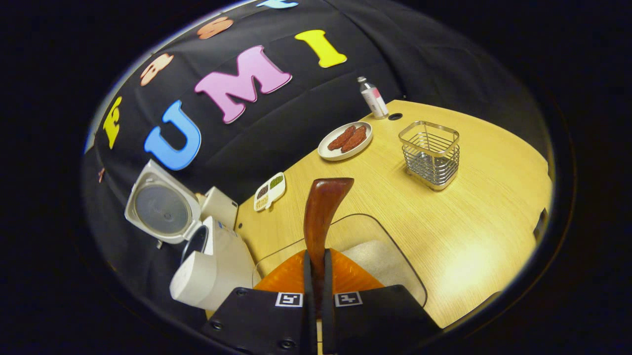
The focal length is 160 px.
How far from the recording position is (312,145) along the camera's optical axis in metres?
0.72

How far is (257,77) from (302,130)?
1.150 feet

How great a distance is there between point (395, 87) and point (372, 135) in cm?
55.8

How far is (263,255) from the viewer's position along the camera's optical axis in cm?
36.2

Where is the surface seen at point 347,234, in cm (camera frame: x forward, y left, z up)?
(27.8, -5.9, -11.5)

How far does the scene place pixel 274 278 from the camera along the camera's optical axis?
8.5cm

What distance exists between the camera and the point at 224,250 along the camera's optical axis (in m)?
0.28

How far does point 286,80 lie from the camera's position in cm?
53.1

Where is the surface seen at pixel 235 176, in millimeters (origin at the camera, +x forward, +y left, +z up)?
(703, 394, 23)

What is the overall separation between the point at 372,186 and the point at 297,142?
1.555 ft

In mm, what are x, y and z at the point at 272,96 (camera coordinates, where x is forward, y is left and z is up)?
(559, 182, 401)

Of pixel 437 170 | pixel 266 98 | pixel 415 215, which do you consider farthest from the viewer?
pixel 266 98

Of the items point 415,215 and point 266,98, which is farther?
point 266,98

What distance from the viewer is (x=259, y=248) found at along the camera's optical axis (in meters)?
0.39

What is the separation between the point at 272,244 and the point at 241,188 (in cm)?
47.4

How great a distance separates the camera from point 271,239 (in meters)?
0.39

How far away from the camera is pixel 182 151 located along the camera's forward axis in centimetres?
54.0

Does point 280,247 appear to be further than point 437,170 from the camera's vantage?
Yes

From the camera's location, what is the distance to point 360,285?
2.99 inches

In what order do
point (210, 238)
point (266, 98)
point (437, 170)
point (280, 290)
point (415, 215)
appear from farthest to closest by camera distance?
point (266, 98) → point (210, 238) → point (415, 215) → point (437, 170) → point (280, 290)

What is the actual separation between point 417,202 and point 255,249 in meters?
0.43

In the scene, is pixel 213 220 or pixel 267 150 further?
pixel 267 150

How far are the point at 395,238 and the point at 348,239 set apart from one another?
0.09 meters
